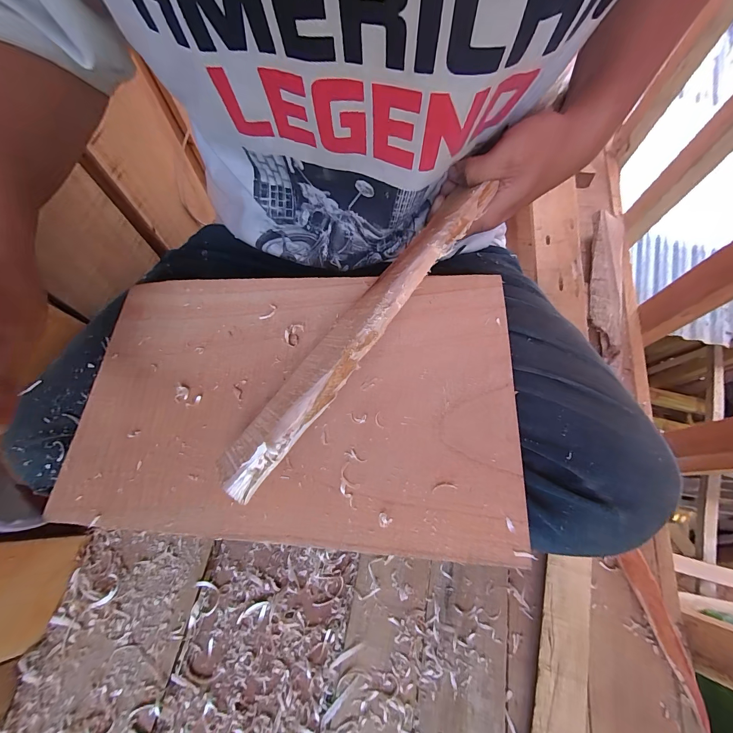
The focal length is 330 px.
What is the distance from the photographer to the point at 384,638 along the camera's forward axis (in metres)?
0.376

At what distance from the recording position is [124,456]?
0.809 ft

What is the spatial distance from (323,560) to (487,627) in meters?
0.200

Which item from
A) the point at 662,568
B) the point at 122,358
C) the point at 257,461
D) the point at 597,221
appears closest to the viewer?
the point at 257,461

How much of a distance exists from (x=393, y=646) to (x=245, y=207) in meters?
0.494

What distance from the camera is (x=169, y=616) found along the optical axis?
0.385 metres

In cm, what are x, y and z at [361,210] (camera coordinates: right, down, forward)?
(-0.4, -13.1, 28.0)

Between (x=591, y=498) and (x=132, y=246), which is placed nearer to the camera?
(x=591, y=498)

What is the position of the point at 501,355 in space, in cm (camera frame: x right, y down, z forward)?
(9.9, -0.8, 24.3)

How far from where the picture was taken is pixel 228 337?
0.905 ft

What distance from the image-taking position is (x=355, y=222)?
290mm

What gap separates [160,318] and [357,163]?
0.681 feet

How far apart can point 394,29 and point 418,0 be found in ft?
0.051

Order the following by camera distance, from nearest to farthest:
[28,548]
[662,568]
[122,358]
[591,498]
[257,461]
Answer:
[257,461], [591,498], [122,358], [28,548], [662,568]

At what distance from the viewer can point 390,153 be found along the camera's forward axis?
0.230 m

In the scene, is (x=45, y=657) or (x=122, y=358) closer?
(x=122, y=358)

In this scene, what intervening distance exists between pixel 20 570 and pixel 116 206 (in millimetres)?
408

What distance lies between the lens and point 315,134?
0.233 m

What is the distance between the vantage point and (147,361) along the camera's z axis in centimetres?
27.4

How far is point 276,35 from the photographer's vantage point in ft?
0.604

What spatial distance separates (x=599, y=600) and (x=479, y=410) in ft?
1.114

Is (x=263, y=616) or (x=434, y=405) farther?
(x=263, y=616)

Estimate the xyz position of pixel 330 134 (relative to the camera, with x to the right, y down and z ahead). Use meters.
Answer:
(-0.025, -0.160, 0.231)
